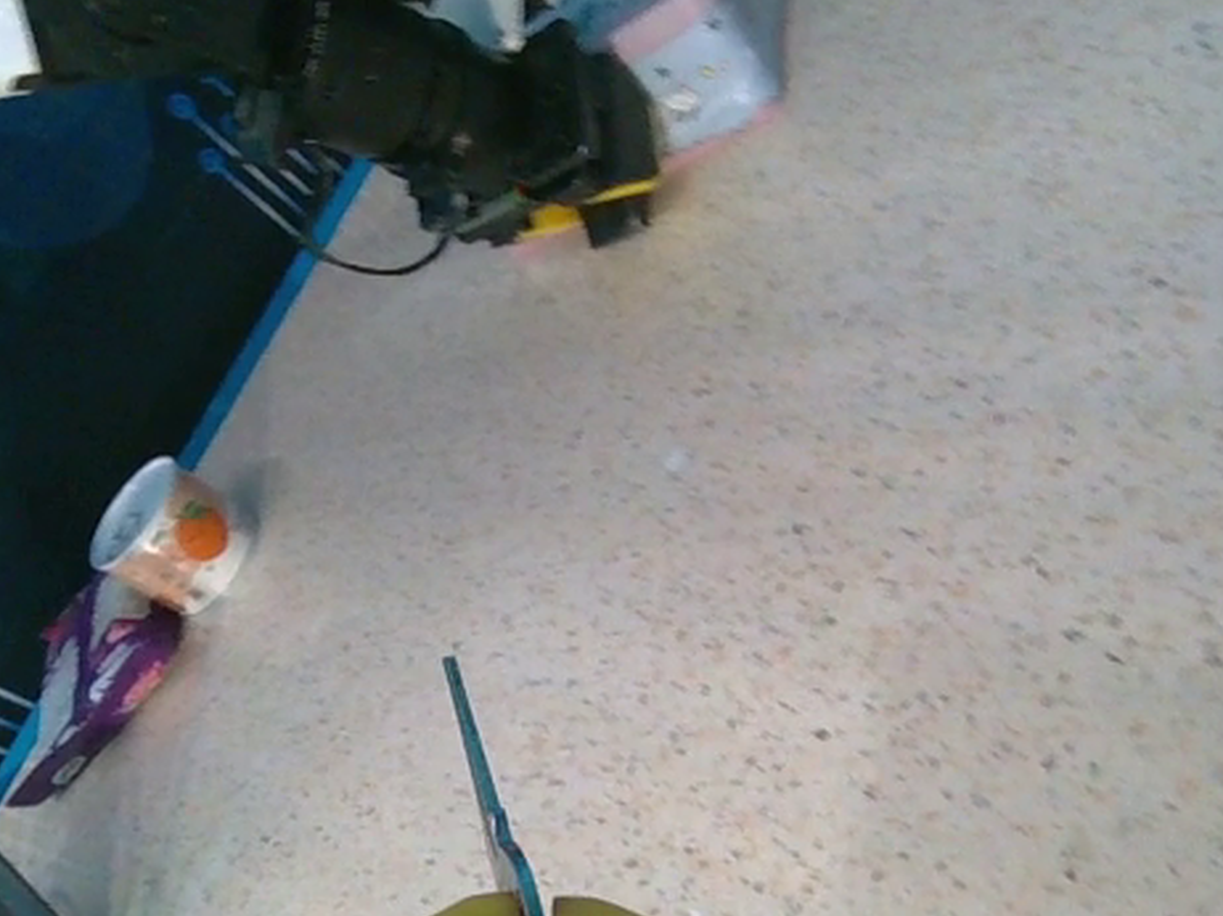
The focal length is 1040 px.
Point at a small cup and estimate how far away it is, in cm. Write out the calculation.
Location: (168, 536)
Opposite edges: (138, 592), (208, 486)
Span in pixels = √((208 - 138)² + (592 - 486)²) = 127 px
True span ≈ 7.2 cm
Depth = focal length · true span / span in pixels = 1040 · 7.2 / 127 = 59.0 cm
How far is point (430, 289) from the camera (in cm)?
62.8
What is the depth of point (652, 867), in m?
0.311
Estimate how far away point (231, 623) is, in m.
0.582
